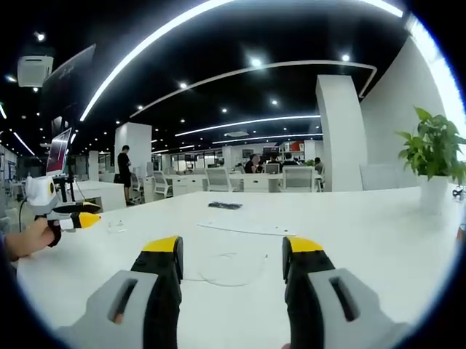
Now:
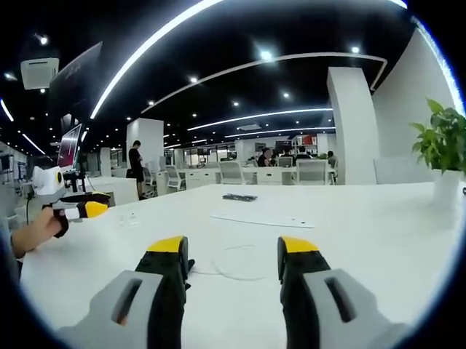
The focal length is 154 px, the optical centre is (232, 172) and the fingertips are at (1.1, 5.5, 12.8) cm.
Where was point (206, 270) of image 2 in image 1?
[192, 277]
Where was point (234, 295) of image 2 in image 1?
[219, 300]
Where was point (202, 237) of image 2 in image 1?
[188, 245]
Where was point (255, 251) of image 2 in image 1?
[240, 259]
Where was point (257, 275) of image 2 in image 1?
[242, 281]
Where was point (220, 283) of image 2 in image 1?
[207, 289]
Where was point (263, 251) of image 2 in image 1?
[248, 258]
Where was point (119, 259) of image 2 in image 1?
[109, 266]
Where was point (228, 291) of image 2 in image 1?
[214, 296]
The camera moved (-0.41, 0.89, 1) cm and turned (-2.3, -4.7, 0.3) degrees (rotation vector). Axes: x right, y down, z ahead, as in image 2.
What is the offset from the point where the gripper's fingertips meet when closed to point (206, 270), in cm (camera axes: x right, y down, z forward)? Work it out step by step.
Same point in image 1: (192, 277)
Lens distortion: too large to triangulate
Depth by eye ≈ 19.9 cm
Right of the camera ≈ -4.0 cm
Down from the camera ≈ 15.2 cm
From the fingertips = (right, down, depth) − fingertips = (-4.0, 15.2, 19.9) − (1.1, 5.5, 12.8) = (-5.1, 9.7, 7.1) cm
If I closed now, would that point be between the fingertips? no
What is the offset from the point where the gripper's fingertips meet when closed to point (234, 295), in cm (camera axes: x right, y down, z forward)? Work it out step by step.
Same point in image 1: (219, 300)
Lens distortion: too large to triangulate
Depth by eye ≈ 14.5 cm
Right of the camera ≈ 0.2 cm
Down from the camera ≈ 15.3 cm
From the fingertips = (right, down, depth) − fingertips = (0.2, 15.3, 14.5) − (1.1, 5.5, 12.8) = (-0.9, 9.8, 1.7) cm
If I closed now, would that point be between the fingertips? no
